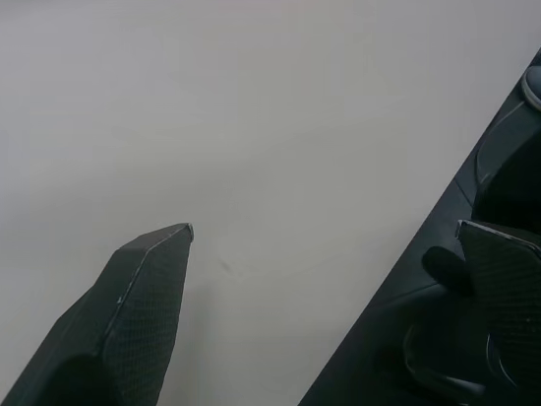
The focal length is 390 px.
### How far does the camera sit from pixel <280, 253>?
5.1 inches

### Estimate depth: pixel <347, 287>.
4.9 inches

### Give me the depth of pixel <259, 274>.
4.9 inches

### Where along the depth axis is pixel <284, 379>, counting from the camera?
4.4 inches

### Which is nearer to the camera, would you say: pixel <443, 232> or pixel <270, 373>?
Pixel <270, 373>

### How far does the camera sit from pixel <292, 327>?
4.7 inches

